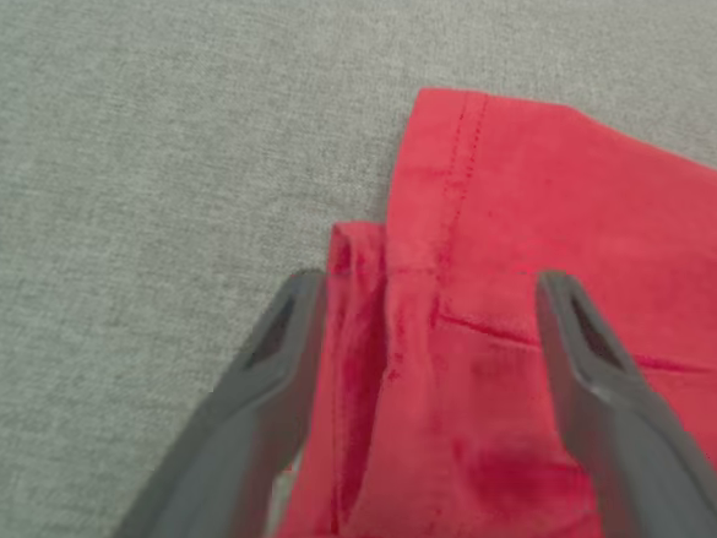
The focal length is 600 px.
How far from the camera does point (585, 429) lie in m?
0.081

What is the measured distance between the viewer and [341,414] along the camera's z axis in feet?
0.368

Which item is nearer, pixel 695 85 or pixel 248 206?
pixel 248 206

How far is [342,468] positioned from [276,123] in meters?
0.087

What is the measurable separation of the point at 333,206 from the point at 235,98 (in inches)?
1.64

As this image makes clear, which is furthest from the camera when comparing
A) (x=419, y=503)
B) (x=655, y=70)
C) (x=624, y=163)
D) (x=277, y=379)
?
(x=655, y=70)

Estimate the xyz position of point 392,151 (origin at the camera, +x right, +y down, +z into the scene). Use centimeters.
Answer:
(0.9, -3.1, 15.3)

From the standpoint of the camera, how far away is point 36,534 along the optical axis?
0.336ft

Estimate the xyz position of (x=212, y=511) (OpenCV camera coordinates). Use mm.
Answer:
(-16, 26, 68)

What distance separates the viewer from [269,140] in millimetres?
148

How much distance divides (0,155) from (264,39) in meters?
0.074

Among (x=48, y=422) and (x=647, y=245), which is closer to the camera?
(x=48, y=422)

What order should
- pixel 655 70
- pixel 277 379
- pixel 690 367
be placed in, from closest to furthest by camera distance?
pixel 277 379 < pixel 690 367 < pixel 655 70

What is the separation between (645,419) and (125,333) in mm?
93

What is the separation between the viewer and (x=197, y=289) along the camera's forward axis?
0.126 metres

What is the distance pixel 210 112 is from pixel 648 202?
0.373ft

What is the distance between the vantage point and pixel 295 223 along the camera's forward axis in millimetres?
137

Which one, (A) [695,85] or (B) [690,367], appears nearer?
(B) [690,367]

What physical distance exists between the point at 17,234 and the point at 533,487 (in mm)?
114

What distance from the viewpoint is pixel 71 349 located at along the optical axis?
0.117 meters

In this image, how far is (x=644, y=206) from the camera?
0.476 ft

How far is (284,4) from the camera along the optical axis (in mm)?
180

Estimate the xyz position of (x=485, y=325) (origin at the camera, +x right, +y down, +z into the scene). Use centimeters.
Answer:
(2.6, 1.2, 12.2)
